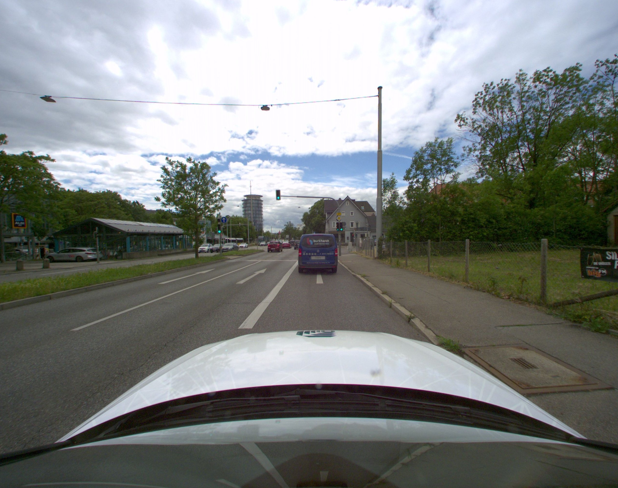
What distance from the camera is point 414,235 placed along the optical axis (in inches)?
602

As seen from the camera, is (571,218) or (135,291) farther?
(571,218)

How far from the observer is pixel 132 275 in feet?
32.4

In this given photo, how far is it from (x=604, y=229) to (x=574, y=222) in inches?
82.6

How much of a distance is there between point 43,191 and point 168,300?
1168 inches

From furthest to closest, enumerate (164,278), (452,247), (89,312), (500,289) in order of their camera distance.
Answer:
(452,247) → (164,278) → (500,289) → (89,312)

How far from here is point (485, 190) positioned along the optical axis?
49.8 ft

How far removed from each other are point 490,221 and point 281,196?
54.1ft

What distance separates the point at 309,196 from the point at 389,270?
13719 mm

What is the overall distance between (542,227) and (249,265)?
762 inches

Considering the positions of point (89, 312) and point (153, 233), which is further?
point (153, 233)

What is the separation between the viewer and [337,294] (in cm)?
672

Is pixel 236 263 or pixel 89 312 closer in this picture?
pixel 89 312

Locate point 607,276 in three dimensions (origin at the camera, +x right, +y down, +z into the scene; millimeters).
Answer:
(4415, 475, 3412)

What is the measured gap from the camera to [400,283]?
7.41 m

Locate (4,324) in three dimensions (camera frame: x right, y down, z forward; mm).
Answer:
(-5806, 1517, 4603)

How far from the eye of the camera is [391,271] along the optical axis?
10.2 metres

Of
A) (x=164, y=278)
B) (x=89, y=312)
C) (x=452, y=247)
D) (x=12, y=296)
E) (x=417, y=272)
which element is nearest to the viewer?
(x=89, y=312)

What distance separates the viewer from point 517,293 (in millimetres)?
5028

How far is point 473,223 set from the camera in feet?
48.5

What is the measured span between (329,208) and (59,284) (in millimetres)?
56462

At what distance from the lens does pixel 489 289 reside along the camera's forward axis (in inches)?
224

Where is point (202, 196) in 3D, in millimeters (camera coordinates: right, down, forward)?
(-8584, -3806, 19139)
